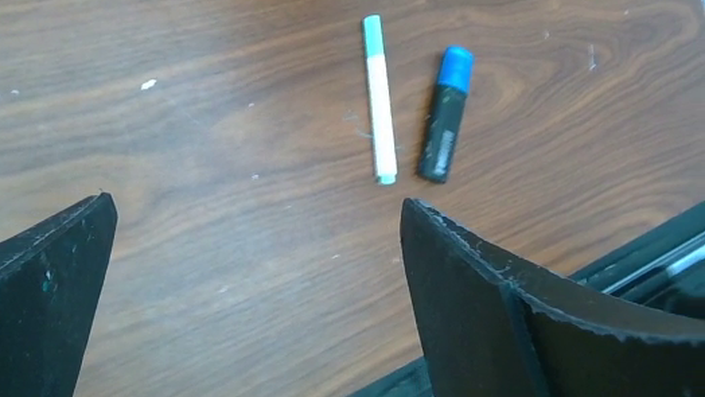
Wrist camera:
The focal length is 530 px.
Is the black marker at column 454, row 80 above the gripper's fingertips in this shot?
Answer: yes
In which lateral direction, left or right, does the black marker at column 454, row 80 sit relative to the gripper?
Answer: right
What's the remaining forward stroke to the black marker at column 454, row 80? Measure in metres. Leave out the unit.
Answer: 0.210
